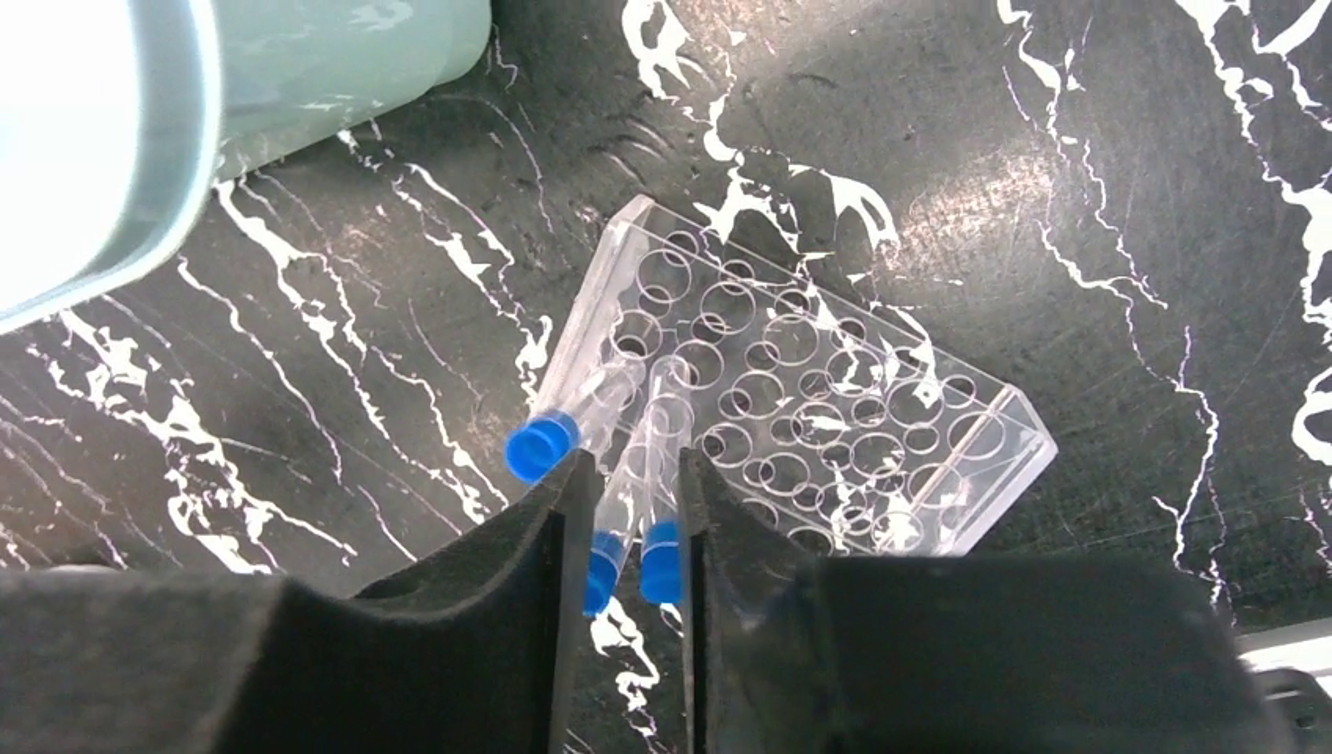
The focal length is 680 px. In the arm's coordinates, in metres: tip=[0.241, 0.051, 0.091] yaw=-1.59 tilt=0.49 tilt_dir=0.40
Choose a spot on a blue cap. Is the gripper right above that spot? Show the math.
Blue cap: at (542, 440)
Spot straight below the gripper: (689, 341)
Offset right in the image ≈ -0.020 m
Offset up in the image ≈ 0.006 m (measured in the arm's xy plane; from this camera angle, the point appears below the landing spot)
Image right, in the arm's axes = (cos(yaw), sin(yaw)) = (cos(-1.59), sin(-1.59)) = (-0.019, -1.000)
Image up, in the arm's axes = (-sin(yaw), cos(yaw)) = (1.000, -0.019)
Move = offset right · image right + offset up · image up = -0.020 · (-0.019, -1.000) + 0.006 · (1.000, -0.019) = (0.006, 0.020) m
Goal = tip + move = (0.241, 0.051) + (0.006, 0.020) = (0.247, 0.071) m
Length of the move = √(0.006² + 0.020²) = 0.021 m
Lined up (within 0.02 m)? 0.021 ≥ 0.02, so no
